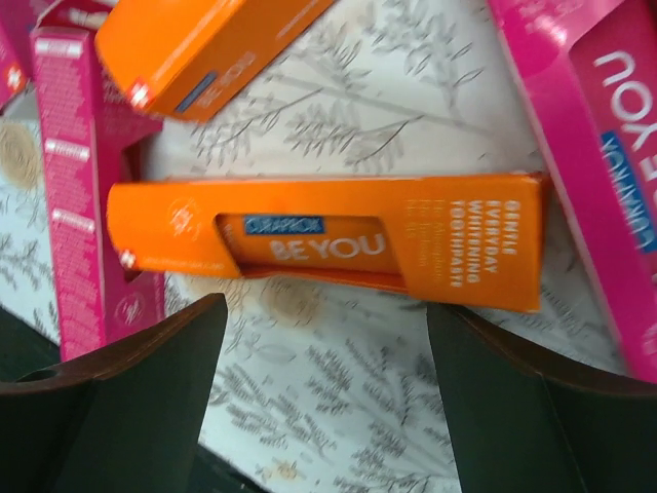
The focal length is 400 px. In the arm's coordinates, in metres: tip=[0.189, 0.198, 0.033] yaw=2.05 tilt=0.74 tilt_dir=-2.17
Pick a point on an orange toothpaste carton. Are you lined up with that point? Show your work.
Orange toothpaste carton: pixel (453, 238)
Going straight down, the gripper lands at: (346, 285)
Error right in the image ≈ 0.047 m
Error up in the image ≈ 0.031 m
Image right, in the arm's axes = (cos(yaw), sin(yaw)) = (cos(2.05), sin(2.05)) = (-0.461, 0.887)
Image up, in the arm's axes = (-sin(yaw), cos(yaw)) = (-0.887, -0.461)
Move = error right · image right + error up · image up = 0.047 · (-0.461, 0.887) + 0.031 · (-0.887, -0.461) = (-0.049, 0.027) m
Target = tip + move = (0.189, 0.198) + (-0.049, 0.027) = (0.140, 0.225) m
Distance to move = √((-0.049)² + 0.027²) = 0.056 m
Lined up (within 0.02 m)? 0.056 ≥ 0.02, so no
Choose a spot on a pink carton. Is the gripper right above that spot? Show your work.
Pink carton: pixel (89, 127)
Going straight down, the gripper lands at: (346, 285)
Error right in the image ≈ -0.090 m
Error up in the image ≈ 0.064 m
Image right, in the arm's axes = (cos(yaw), sin(yaw)) = (cos(2.05), sin(2.05)) = (-0.461, 0.887)
Image up, in the arm's axes = (-sin(yaw), cos(yaw)) = (-0.887, -0.461)
Move = error right · image right + error up · image up = -0.090 · (-0.461, 0.887) + 0.064 · (-0.887, -0.461) = (-0.015, -0.109) m
Target = tip + move = (0.189, 0.198) + (-0.015, -0.109) = (0.174, 0.089) m
Distance to move = √((-0.015)² + (-0.109)²) = 0.110 m
Lined up (within 0.02 m)? 0.110 ≥ 0.02, so no
